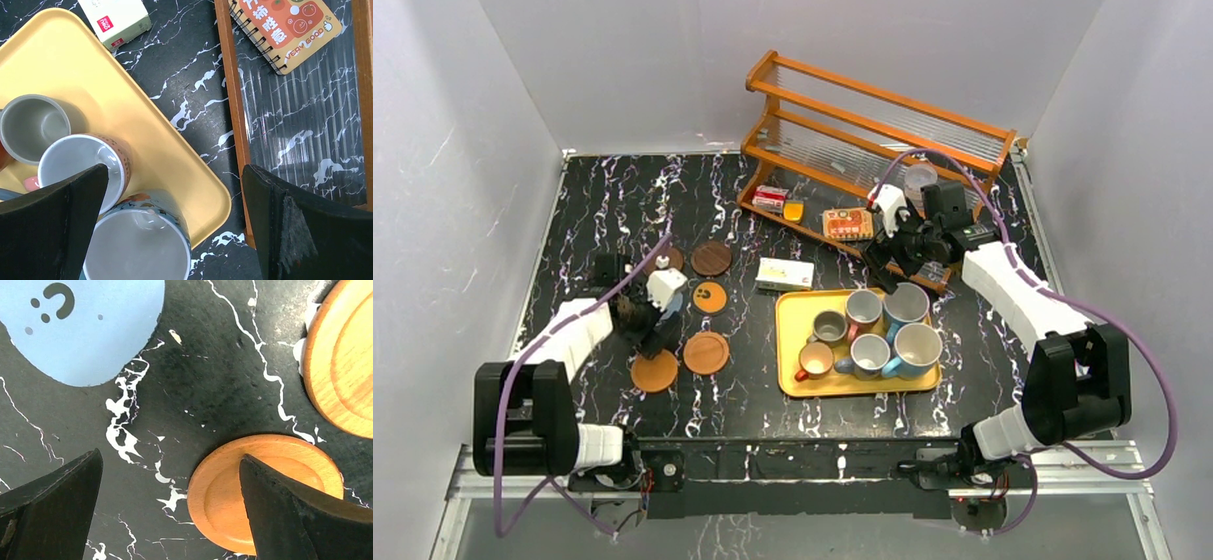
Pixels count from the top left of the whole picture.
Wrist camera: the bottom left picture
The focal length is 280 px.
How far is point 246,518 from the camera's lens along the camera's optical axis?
17.0 cm

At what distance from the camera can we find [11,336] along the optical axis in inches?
5.19

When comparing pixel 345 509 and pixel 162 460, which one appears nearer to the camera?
pixel 345 509

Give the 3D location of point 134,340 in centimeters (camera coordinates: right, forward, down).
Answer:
(-2.5, 13.0, -3.8)

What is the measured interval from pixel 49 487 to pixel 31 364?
7.9cm

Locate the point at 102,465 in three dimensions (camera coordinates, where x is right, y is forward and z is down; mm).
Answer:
(-47, 152, 26)

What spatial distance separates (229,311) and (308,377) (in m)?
0.047

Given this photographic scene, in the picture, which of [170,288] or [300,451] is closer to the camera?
[170,288]

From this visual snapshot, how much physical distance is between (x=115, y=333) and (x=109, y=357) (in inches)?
0.47

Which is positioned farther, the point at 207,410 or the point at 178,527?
the point at 178,527

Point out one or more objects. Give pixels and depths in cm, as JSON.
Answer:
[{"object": "small orange coaster", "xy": [234, 496], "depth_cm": 16.4}, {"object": "blue-grey coaster", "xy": [72, 316], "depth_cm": 12.6}]

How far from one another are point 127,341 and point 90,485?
7.1cm

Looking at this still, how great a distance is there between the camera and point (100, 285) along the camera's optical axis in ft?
0.394

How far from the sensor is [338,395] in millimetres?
134

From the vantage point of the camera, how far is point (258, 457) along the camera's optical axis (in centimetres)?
15.3

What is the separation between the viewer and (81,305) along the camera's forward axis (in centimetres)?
12.4

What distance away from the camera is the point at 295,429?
0.493 ft

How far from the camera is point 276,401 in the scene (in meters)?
0.143
